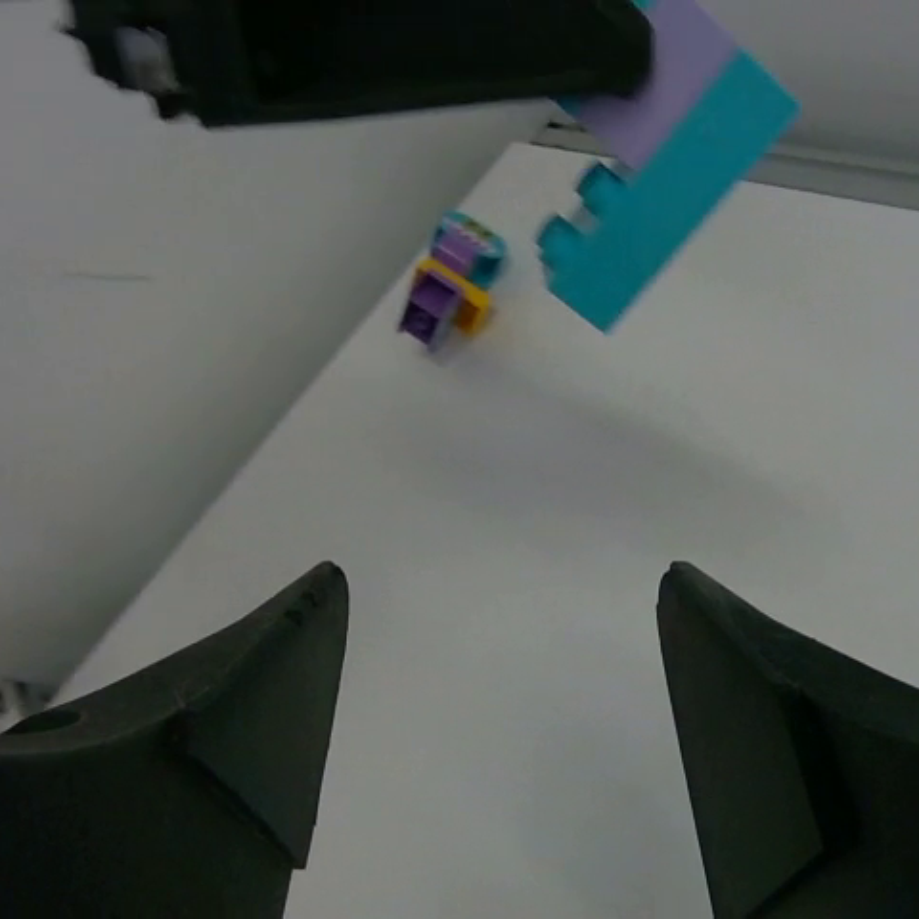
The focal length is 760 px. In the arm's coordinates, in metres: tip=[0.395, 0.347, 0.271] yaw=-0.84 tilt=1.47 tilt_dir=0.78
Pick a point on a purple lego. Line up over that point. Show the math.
Purple lego: at (692, 48)
Where the gripper would land: (767, 819)
Error right in the image ~ 0.061 m (as if seen from straight overhead; perspective puts the point's pixel left of the landing spot)
Error up in the image ~ 0.086 m
Image right, in the arm's axes = (cos(yaw), sin(yaw)) = (cos(-0.84), sin(-0.84)) = (0.667, -0.745)
Image up, in the arm's axes = (-sin(yaw), cos(yaw)) = (0.745, 0.667)
Move = error right * image right + error up * image up = 0.061 * (0.667, -0.745) + 0.086 * (0.745, 0.667) = (0.105, 0.012) m
Goal = tip + move = (0.395, 0.347) + (0.105, 0.012) = (0.500, 0.359) m
Length of the move = sqrt(0.105**2 + 0.012**2) = 0.106 m
Lined up before moving (within 0.02 m)? 0.106 >= 0.02, so no
